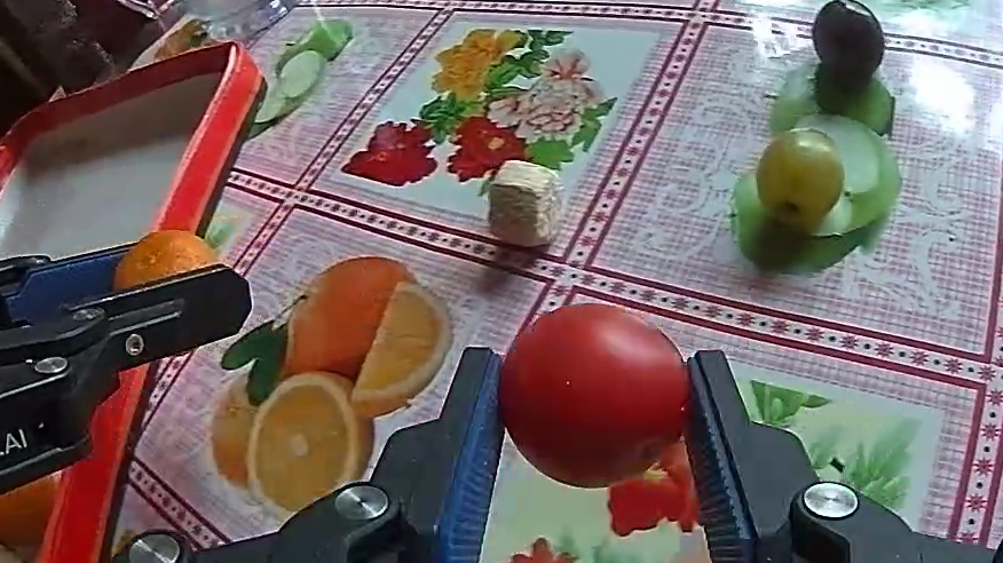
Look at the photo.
In this image, would the green fruit near [802, 171] be right or left of the tomato near [592, 382]?
A) left B) right
=> B
Tell me whether the tomato near [592, 382] needs to go down or up in the image to reach the dark fruit near [846, 37].
A) up B) down
=> A
In terms of the image's left and right, which way does the tomato near [592, 382] go to reach the dark fruit near [846, 37]?
A) right B) left
=> A
i need to know: does the green fruit near [802, 171] go farther from the camera or closer to the camera when it's moved to the tomato near [592, 382]?
A) closer B) farther
=> A
With respect to the camera, is the dark fruit near [846, 37] moved farther or closer when it's brought to the tomato near [592, 382]?
A) closer B) farther
=> A
